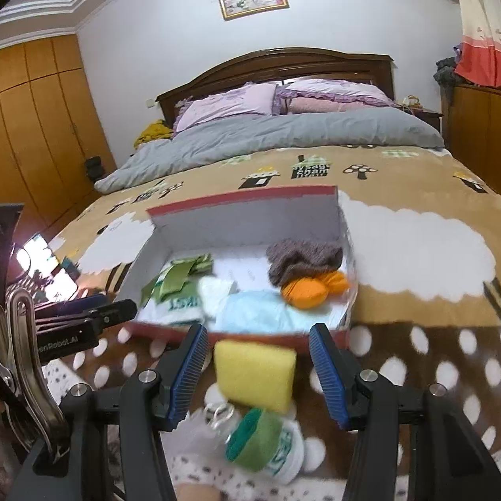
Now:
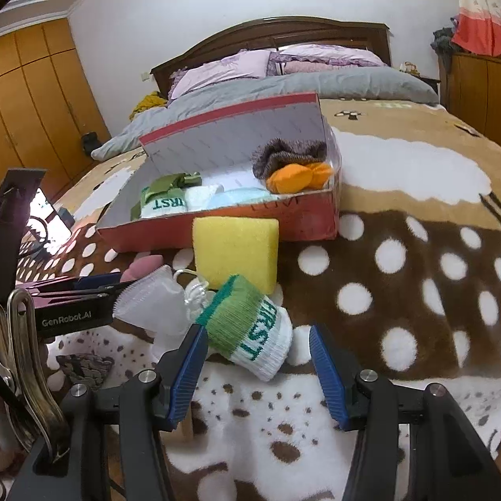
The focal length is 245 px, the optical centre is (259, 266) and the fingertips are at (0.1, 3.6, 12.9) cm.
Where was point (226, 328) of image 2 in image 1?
[253, 457]
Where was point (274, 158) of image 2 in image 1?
[292, 270]
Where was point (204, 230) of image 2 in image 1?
[224, 359]
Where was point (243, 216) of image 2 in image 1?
[261, 342]
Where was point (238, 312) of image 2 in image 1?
[264, 446]
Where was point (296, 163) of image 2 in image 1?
[313, 277]
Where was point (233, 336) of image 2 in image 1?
[258, 462]
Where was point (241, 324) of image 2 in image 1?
[266, 454]
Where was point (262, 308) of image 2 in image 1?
[281, 439]
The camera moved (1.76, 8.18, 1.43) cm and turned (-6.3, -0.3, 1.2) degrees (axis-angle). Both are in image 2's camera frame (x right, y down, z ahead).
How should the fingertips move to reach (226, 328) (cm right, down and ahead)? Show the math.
In image 1: (253, 457)
Lens distortion: too large to triangulate
Depth: about 12.6 cm
Right of the camera: about -1.8 cm
Down from the camera: about 3.3 cm
From the fingertips = (right, down, depth) - fingertips = (-1.8, 3.3, 12.6) - (0.1, 3.6, 12.9) = (-1.9, -0.3, -0.3) cm
Between the fingers? yes
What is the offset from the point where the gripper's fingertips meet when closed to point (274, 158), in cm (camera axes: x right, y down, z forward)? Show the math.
In image 1: (292, 270)
Lens distortion: too large to triangulate
Depth: about 22.2 cm
Right of the camera: about 1.5 cm
Down from the camera: about -10.5 cm
From the fingertips = (right, down, depth) - fingertips = (1.5, -10.5, 22.2) - (0.1, 3.6, 12.9) = (1.4, -14.1, 9.3) cm
Between the fingers? no
